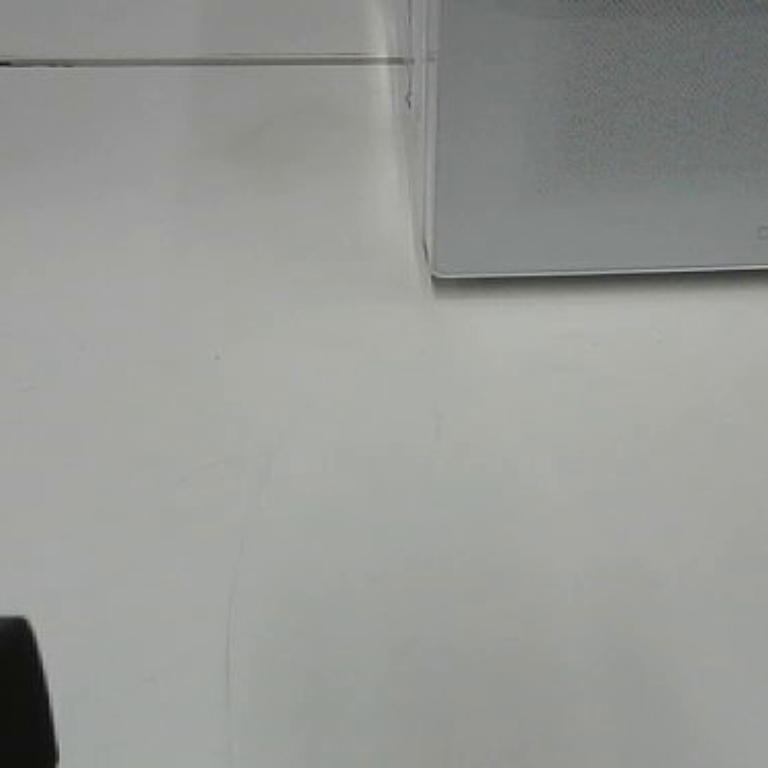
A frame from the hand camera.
1. Q: Based on the wrist camera image, which vertical direction must the end effector shift to point directly at the white microwave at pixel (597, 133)? Reply in plain English.
Head up to aim at the white microwave.
2. Side offset from my fingertips to the white microwave? I need it in m. Reply in plain English.
About 0.076 metres right.
3. Forward gap along the approach axis between gripper tips and the white microwave? I need it in m. Reply in plain English.
Looks like 0.402 metres.
